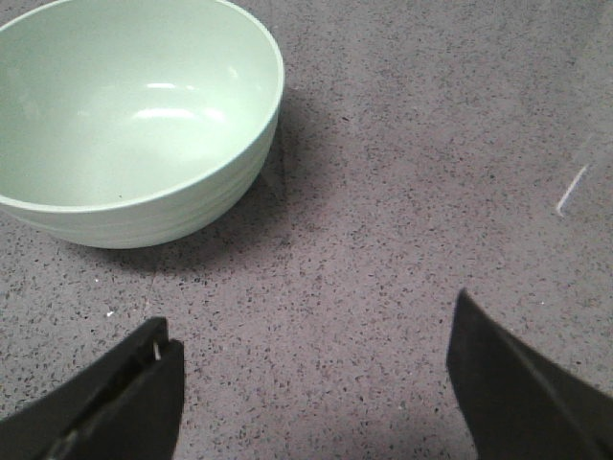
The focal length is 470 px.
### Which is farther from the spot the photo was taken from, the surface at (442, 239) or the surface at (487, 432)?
The surface at (442, 239) is deeper.

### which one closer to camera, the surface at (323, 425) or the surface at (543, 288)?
The nearer one is the surface at (323, 425).

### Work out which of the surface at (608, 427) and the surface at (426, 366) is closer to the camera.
Going with the surface at (608, 427).

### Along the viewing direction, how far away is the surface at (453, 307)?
29.8 cm from the camera.

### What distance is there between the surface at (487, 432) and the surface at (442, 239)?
It comes to 24.1 cm.

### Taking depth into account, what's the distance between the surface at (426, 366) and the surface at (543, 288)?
~9.7 cm

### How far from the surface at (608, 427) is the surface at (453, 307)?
I'd say 24.0 cm.

